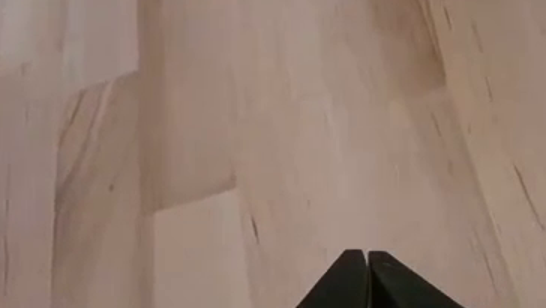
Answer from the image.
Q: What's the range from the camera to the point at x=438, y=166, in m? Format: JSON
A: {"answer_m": 0.176}
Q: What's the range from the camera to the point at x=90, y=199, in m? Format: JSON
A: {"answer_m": 0.231}
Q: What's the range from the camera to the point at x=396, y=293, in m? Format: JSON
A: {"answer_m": 0.079}
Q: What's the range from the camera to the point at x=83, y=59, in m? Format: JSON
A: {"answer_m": 0.273}
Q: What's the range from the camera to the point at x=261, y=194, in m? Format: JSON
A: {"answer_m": 0.199}
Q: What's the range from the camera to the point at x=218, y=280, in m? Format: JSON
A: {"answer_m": 0.190}
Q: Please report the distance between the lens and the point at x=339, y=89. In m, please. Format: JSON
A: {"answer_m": 0.206}
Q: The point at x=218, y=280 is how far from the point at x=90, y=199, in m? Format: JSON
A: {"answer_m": 0.079}
